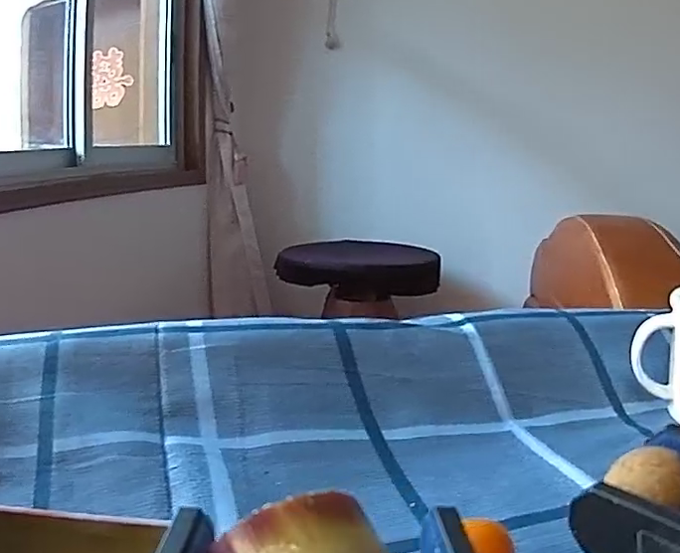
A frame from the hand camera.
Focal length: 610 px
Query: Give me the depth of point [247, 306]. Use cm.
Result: 244.9
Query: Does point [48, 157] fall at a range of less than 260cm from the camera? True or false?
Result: true
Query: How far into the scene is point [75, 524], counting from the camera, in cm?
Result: 20.8
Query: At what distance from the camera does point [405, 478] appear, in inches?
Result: 13.2
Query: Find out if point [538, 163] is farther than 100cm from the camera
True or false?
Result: true
